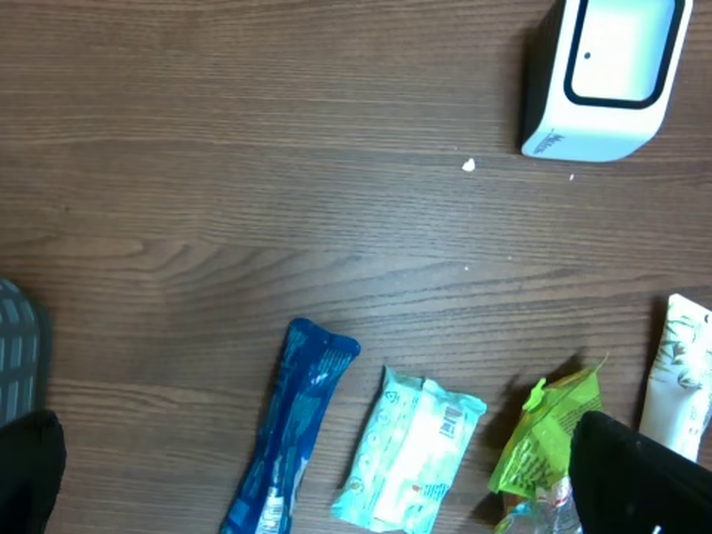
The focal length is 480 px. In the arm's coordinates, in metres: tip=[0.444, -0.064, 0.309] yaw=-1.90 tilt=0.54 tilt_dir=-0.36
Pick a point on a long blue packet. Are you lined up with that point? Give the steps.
Long blue packet: pixel (319, 353)
Where the gripper would land: (303, 342)
Offset right in the image: about 0.013 m
Offset up in the image: about -0.007 m
Image right, in the arm's axes = (cos(yaw), sin(yaw)) = (cos(-1.90), sin(-1.90)) = (-0.323, -0.946)
Image up, in the arm's axes = (-sin(yaw), cos(yaw)) = (0.946, -0.323)
Move = offset right * image right + offset up * image up = 0.013 * (-0.323, -0.946) + (-0.007) * (0.946, -0.323) = (-0.011, -0.010) m
New position = tip + move = (0.444, -0.064) + (-0.011, -0.010) = (0.433, -0.074) m
Length of the move = sqrt((-0.011)^2 + (-0.010)^2) = 0.015 m
Lined up (within 0.02 m)? 0.015 < 0.02, so yes
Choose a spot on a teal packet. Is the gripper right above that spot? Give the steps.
Teal packet: pixel (422, 423)
Where the gripper would land: (303, 342)
Offset right in the image: about 0.093 m
Offset up in the image: about -0.061 m
Image right, in the arm's axes = (cos(yaw), sin(yaw)) = (cos(-1.90), sin(-1.90)) = (-0.323, -0.946)
Image up, in the arm's axes = (-sin(yaw), cos(yaw)) = (0.946, -0.323)
Move = offset right * image right + offset up * image up = 0.093 * (-0.323, -0.946) + (-0.061) * (0.946, -0.323) = (-0.088, -0.068) m
New position = tip + move = (0.444, -0.064) + (-0.088, -0.068) = (0.356, -0.132) m
Length of the move = sqrt((-0.088)^2 + (-0.068)^2) = 0.111 m
Lined up (within 0.02 m)? 0.111 >= 0.02, so no
